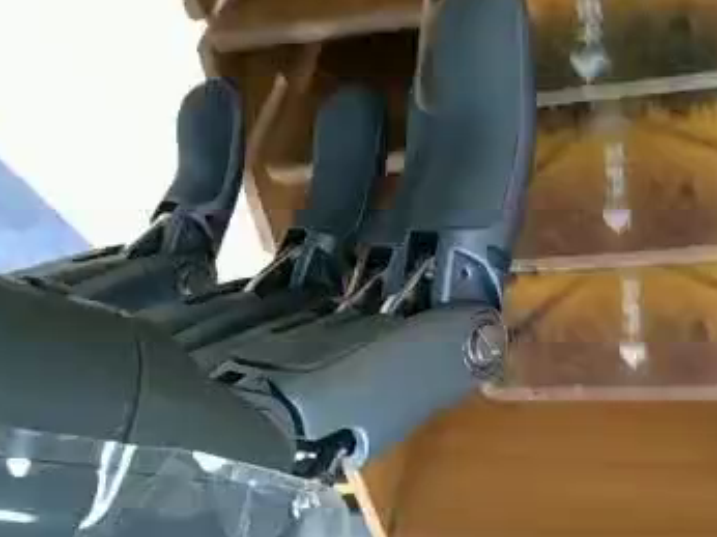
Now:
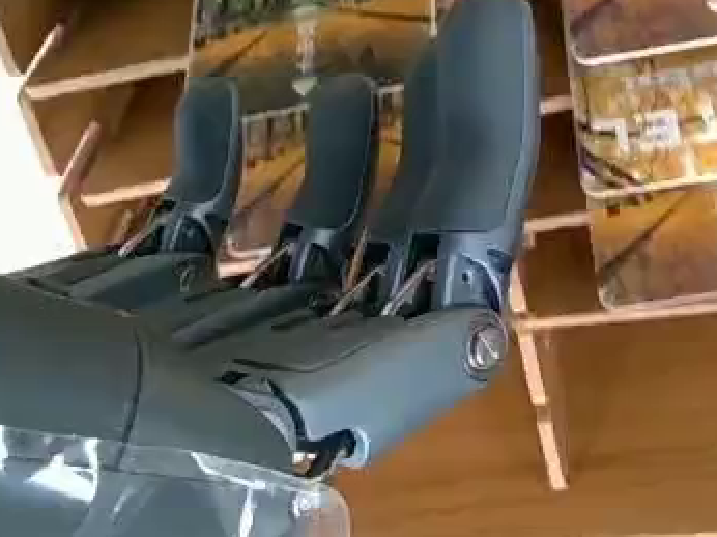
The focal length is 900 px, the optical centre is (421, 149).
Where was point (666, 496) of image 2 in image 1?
out of view
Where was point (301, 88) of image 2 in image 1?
[583, 64]
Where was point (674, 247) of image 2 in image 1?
out of view
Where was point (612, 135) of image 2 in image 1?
out of view
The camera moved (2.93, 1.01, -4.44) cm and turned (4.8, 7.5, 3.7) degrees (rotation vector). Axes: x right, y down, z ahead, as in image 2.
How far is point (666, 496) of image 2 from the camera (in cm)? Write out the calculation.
Match in image 1: out of view, so can't triangulate
Depth ≈ 22.4 cm
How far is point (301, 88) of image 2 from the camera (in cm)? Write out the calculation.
Match in image 1: (583, 64)
Lens distortion: small
Without the rotation = (583, 64) rotated by (-4.8, -7.5, -3.7) degrees = (460, 134)
Disparity in x = 460 - 301 = 159 px
Pixels from centre = 460 - 421 = 39 px
Depth = (focal length × move right - pixels from centre × move ahead) / disparity = (900 × 2.93 - 39 × (-4.44)) / 159 = (2637 - (-173.16)) / 159 = 2810.16 / 159 = 17.7 cm
